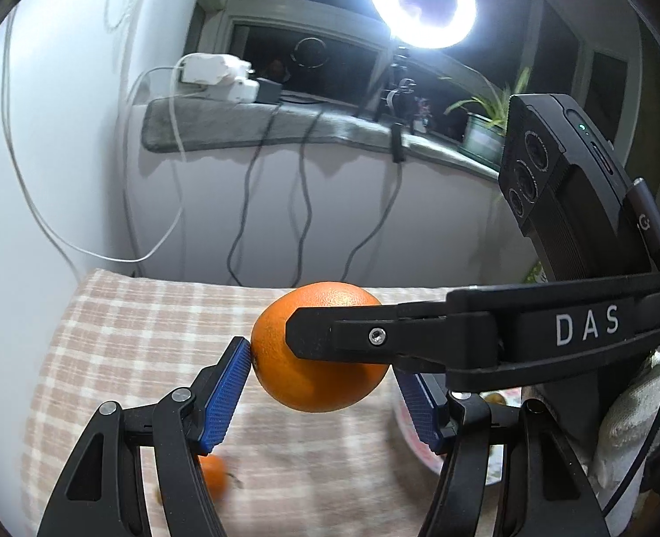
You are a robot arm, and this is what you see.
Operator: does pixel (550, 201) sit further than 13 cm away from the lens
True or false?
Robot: false
